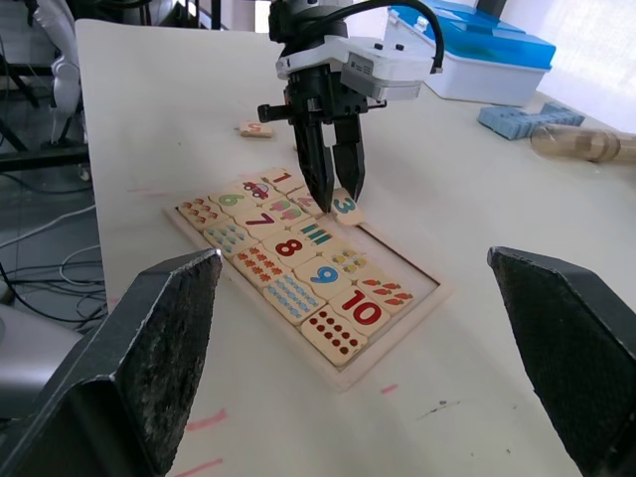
Q: I need the 3D location of the tile in the camera's coordinate frame (x right, y down, z forward). What is it in metres?
A: (0.010, 0.061, 0.238)
